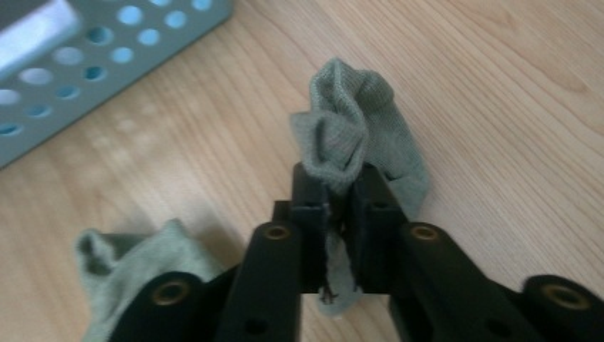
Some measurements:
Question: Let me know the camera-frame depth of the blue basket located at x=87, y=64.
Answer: 0.135 metres

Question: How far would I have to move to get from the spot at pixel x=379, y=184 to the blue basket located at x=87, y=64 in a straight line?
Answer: 0.135 metres

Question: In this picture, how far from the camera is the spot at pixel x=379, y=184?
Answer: 0.087 metres

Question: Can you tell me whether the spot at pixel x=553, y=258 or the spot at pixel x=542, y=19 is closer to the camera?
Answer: the spot at pixel x=553, y=258

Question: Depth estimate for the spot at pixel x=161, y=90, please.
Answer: 0.162 metres

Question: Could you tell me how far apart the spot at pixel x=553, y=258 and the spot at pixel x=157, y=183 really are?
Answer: 0.189 metres

